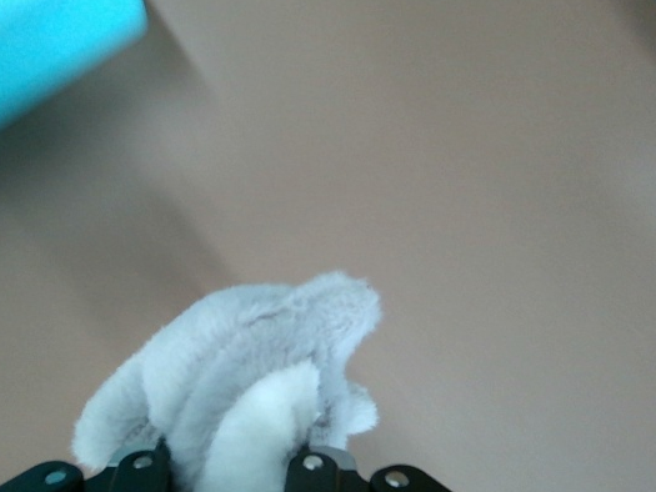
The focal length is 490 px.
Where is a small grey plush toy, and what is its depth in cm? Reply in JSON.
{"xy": [243, 383], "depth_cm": 12.6}
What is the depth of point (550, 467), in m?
0.349
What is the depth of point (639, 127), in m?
0.350
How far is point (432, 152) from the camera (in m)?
0.342
